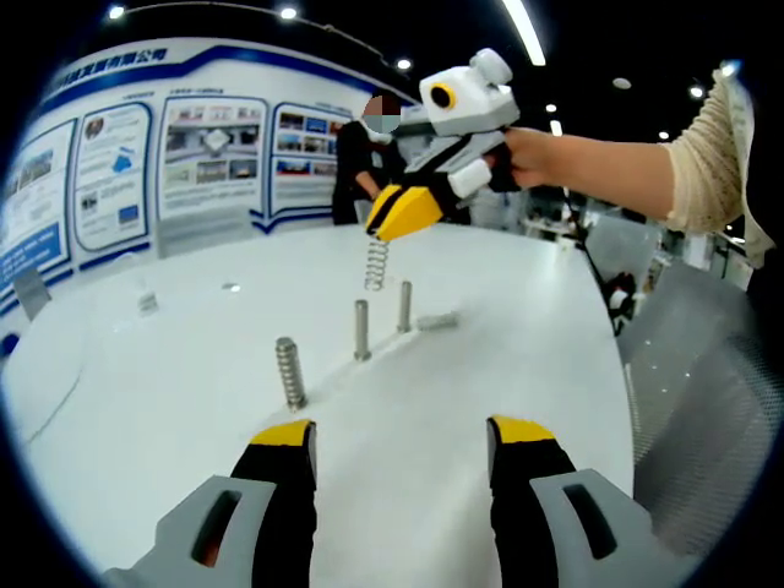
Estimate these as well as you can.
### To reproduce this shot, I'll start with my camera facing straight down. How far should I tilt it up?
~69 deg

